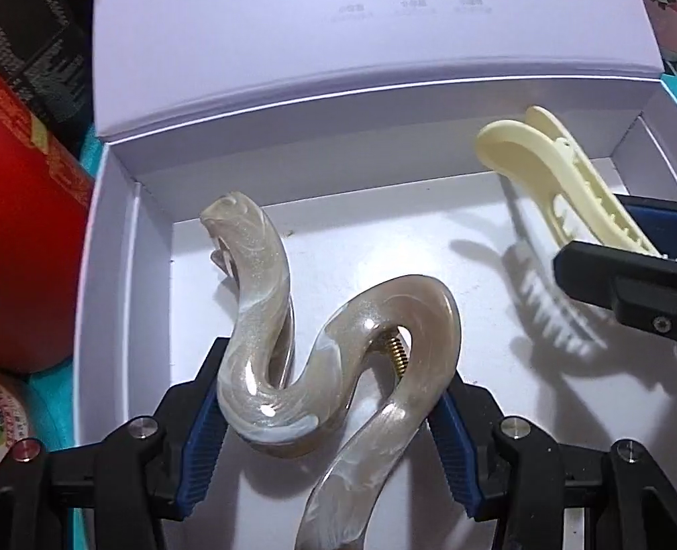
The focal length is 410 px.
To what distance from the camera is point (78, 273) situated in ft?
0.432

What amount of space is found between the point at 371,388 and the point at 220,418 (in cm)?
5.9

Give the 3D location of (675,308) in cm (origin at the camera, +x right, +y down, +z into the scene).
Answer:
(8.1, 1.0, 7.4)

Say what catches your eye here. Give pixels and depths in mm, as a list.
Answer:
- open white box [112,257]: 115 mm

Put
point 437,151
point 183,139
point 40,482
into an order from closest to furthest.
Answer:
point 40,482 < point 183,139 < point 437,151

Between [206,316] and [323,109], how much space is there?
86 millimetres

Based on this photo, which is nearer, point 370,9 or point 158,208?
point 370,9

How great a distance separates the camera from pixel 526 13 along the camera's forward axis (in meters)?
0.111

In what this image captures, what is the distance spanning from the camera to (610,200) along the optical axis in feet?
0.334

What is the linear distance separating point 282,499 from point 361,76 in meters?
0.140

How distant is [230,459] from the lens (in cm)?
13.0

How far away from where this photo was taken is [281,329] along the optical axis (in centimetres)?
10.5

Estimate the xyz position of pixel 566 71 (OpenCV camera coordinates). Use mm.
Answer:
(82, -70, 117)

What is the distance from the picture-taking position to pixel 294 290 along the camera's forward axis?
15.3 cm

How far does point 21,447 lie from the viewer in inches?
2.47

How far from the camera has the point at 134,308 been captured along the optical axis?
123mm

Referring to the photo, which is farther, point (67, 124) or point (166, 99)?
point (67, 124)
